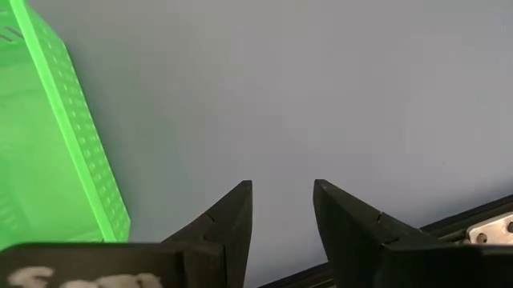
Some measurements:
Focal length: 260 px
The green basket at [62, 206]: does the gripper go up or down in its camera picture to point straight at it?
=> Down
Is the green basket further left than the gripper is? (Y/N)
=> Y
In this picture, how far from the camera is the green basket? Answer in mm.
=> 153mm
